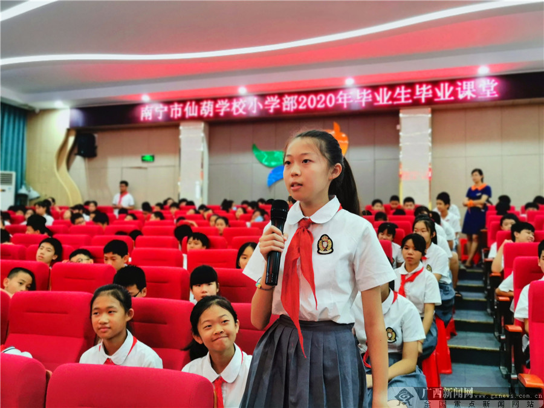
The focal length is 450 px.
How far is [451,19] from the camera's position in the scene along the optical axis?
6.41 m

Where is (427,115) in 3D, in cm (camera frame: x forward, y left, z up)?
(876, -306, 175)

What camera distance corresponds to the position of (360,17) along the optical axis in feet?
21.2

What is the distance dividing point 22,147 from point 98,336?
10.8 meters

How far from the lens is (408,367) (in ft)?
7.09

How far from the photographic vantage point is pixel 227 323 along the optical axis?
1.98 meters

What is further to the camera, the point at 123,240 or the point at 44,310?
the point at 123,240

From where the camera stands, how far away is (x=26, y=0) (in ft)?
19.9

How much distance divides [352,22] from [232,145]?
4.74 metres

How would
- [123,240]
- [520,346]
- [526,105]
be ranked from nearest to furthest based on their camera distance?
[520,346] < [123,240] < [526,105]

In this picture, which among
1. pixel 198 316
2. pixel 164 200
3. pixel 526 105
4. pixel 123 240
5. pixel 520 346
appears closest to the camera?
pixel 198 316

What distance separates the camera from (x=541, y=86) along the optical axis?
794 cm

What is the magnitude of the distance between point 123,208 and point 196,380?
27.5 feet

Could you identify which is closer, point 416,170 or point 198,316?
point 198,316

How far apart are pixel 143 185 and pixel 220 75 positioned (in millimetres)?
3674

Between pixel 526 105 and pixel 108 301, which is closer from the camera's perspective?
pixel 108 301

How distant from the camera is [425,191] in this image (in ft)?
28.6

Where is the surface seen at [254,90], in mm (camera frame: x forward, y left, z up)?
(9492, 367, 2408)

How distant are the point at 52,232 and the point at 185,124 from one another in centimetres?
526

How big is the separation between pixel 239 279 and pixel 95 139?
9986 millimetres

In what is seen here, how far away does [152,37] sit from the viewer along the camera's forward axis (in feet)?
23.8

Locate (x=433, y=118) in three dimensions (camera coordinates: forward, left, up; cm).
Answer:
(913, -330, 175)

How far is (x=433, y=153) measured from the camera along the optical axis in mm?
9148
